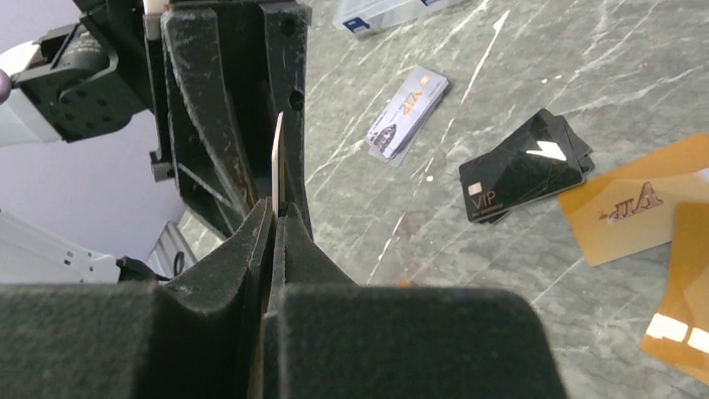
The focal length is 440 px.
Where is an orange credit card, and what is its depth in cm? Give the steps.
Location: (619, 208)
Opposite edges: (632, 162), (667, 242)
Span in the image = √((667 − 632)² + (242 − 162)²) = 87 px
Physical span ≈ 5.2 cm
Depth = focal length × physical span ÷ span in the image = 440 × 5.2 ÷ 87 = 26.3 cm
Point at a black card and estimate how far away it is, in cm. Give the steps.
Location: (527, 169)
Opposite edges: (462, 184), (570, 144)
Span in the image = √((570 − 462)² + (184 − 144)²) = 115 px
Physical span ≈ 8.3 cm
Depth = focal length × physical span ÷ span in the image = 440 × 8.3 ÷ 115 = 31.8 cm
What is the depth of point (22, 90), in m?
0.28
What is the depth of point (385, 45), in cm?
54.4
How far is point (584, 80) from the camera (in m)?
0.32
